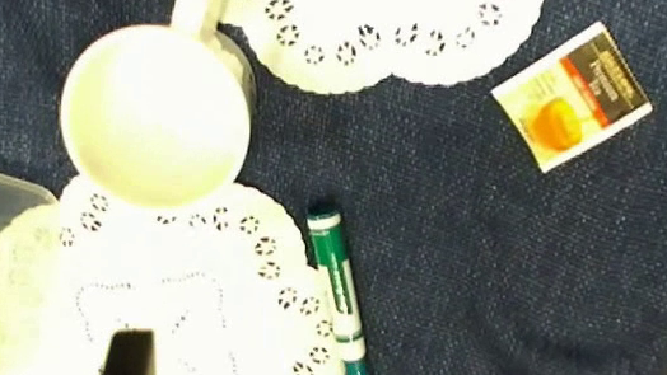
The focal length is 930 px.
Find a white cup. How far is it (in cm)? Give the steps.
Position in the image: (157, 83)
Opposite edges: (116, 31), (234, 179)
Apparent span = √((234 − 116)² + (179 − 31)²) = 189 px
Actual span ≈ 9.1 cm
Distance = focal length × actual span ÷ apparent span = 930 × 9.1 ÷ 189 = 44.8 cm
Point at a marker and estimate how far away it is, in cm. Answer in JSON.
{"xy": [321, 216], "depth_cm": 54.2}
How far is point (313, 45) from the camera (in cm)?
51.6
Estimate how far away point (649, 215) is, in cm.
52.2
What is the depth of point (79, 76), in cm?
45.8
